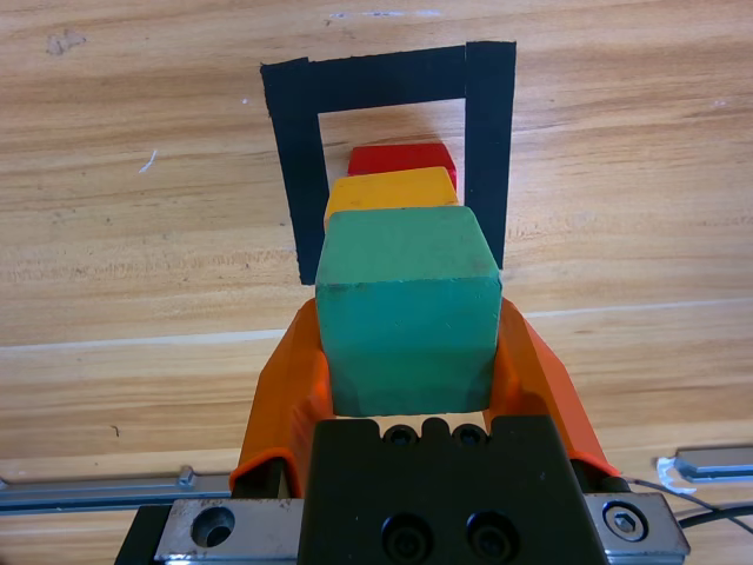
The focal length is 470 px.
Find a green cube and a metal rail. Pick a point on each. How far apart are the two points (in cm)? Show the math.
Green cube: at (405, 307), depth: about 10.5 cm
Metal rail: at (94, 493), depth: about 30.8 cm
Gap in the image plane: about 23.8 cm
Depth gap = 30.8 - 10.5 = 20.3 cm
Total distance = sqrt(gap in the image plane^2 + depth gap^2) = sqrt(23.8^2 + 20.3^2) = 31.3 cm
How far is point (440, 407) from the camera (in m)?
0.121
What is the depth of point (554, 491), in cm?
6.8
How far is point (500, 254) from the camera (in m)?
0.229
